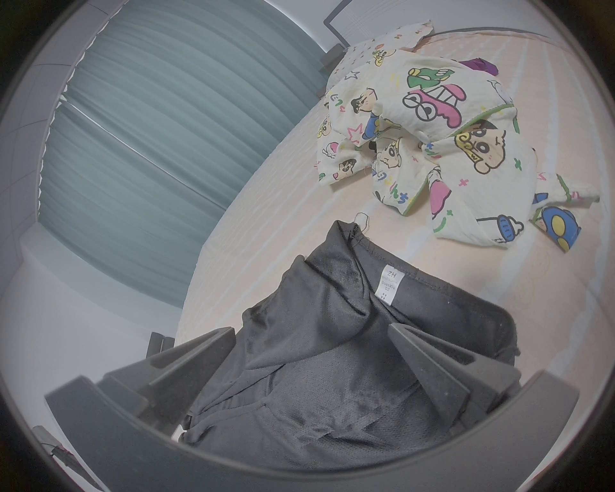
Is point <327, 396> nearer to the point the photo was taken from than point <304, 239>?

Yep.

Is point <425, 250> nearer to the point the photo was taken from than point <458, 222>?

Nope.

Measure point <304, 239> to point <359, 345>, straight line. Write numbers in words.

Eighteen centimetres.

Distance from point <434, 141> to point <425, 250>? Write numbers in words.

Nine centimetres.

